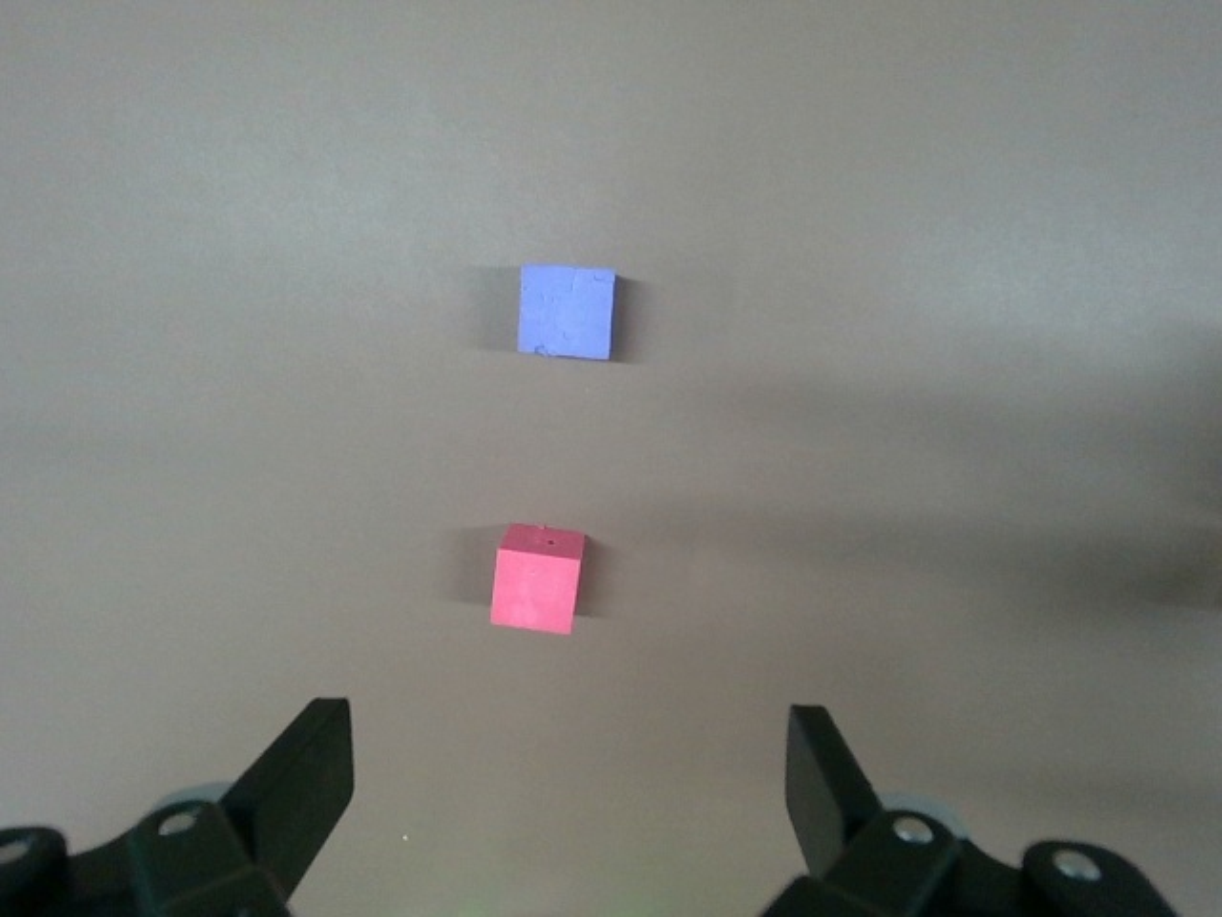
- How far does the block at <566, 310> lie from the point of view of this shot in inches? Roughly is fine.
- Approx. 19 inches.
- Check whether the width of the block at <566, 310> is under 5.5 inches. Write 1 for yes and 0 for no.
- 1
